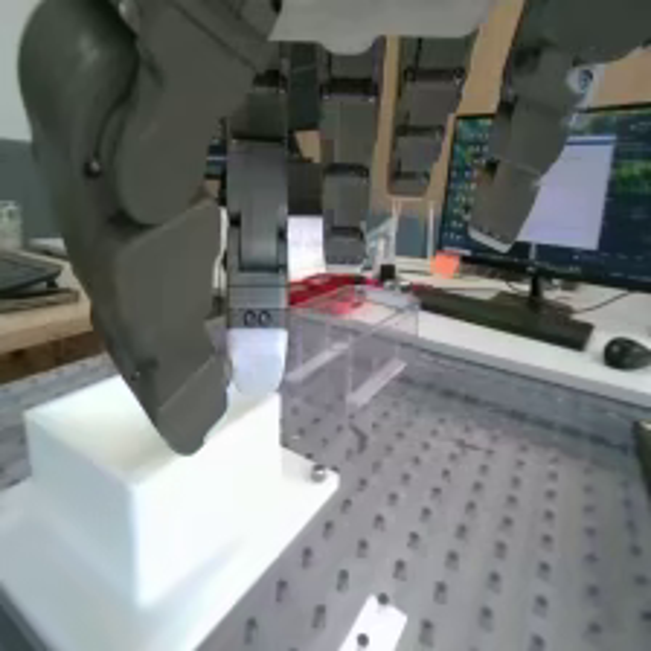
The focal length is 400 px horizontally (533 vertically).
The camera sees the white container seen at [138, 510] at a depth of 18.7 centimetres.
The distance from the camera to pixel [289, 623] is 20.0 centimetres.
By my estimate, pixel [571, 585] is 23.0 centimetres from the camera.
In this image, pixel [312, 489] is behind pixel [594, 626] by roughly 7.3 centimetres.
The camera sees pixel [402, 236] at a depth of 270.3 centimetres.
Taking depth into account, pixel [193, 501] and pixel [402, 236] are 260.7 centimetres apart.
